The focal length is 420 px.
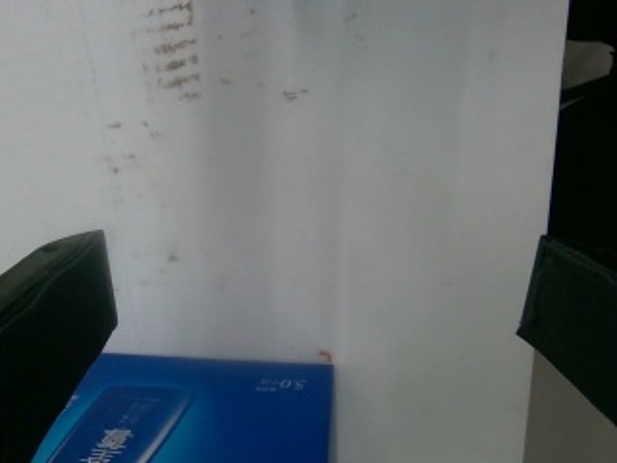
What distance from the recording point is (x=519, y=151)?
0.270 meters

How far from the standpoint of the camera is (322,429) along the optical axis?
24.8 cm

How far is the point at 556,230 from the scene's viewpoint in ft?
1.293

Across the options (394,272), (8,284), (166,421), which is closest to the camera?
(8,284)

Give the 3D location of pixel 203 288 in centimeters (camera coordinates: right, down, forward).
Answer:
(-8.0, 4.3, 31.0)

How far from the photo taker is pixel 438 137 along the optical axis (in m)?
0.271

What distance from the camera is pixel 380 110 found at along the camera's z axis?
27.0 centimetres

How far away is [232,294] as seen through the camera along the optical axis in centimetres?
30.9

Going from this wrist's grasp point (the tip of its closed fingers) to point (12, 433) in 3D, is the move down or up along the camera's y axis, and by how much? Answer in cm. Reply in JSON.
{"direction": "down", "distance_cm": 2.4}

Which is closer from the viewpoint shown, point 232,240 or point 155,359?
point 232,240

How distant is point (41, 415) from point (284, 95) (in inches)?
9.44

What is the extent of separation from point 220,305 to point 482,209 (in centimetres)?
19.5

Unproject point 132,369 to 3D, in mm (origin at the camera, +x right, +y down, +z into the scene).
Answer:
(-134, 105, 306)

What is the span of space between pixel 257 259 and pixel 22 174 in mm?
192

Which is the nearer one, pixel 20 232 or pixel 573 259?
pixel 573 259

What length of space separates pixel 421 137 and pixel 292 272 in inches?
4.94

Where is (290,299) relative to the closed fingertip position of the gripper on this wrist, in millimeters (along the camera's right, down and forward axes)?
(-15, 44, 193)

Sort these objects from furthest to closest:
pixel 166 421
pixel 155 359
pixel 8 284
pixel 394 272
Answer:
pixel 155 359
pixel 394 272
pixel 166 421
pixel 8 284

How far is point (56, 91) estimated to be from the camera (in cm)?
28.2

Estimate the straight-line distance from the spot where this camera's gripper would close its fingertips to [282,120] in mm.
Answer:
182

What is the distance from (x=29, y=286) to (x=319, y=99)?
23.2cm

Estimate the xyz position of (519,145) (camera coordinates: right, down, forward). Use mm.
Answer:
(130, -53, 269)

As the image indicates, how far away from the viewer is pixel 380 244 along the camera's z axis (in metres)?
0.291

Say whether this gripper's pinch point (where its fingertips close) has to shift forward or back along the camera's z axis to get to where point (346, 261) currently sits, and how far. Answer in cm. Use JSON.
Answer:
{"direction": "forward", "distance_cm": 18.3}

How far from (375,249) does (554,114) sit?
0.444 feet

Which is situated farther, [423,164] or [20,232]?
[20,232]

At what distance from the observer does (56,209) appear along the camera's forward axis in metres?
0.305
